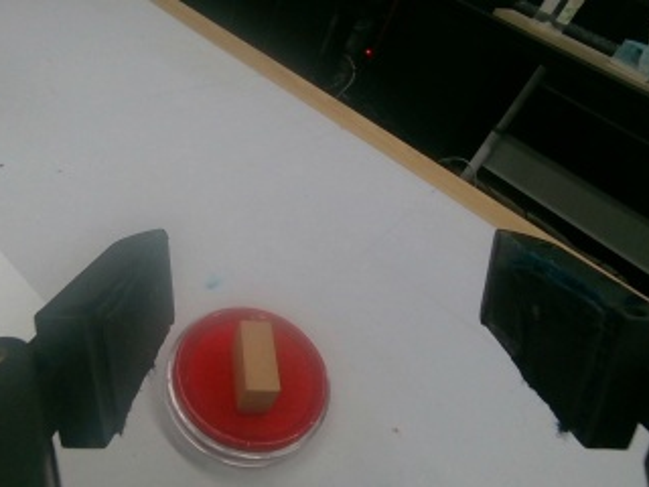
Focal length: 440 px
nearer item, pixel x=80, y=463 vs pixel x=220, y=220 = Pixel x=80, y=463
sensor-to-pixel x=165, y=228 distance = 27.7 centimeters
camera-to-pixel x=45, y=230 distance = 24.2 centimeters
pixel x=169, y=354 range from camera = 21.6 centimeters
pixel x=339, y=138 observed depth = 45.4 centimeters
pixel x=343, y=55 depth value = 182.9 centimeters
